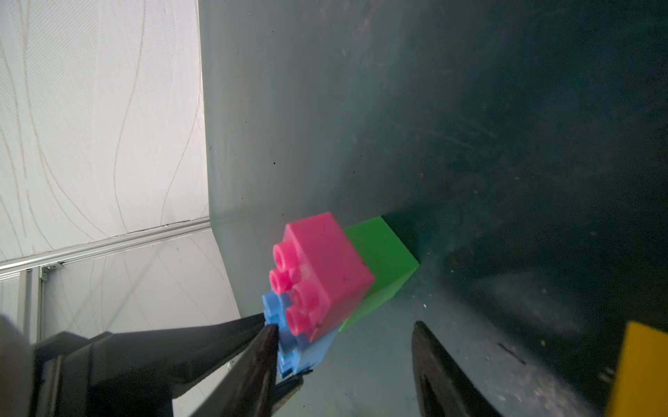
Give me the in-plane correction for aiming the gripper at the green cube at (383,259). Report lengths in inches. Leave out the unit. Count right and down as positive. [+0.8, -0.6]
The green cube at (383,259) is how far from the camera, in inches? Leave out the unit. 4.4
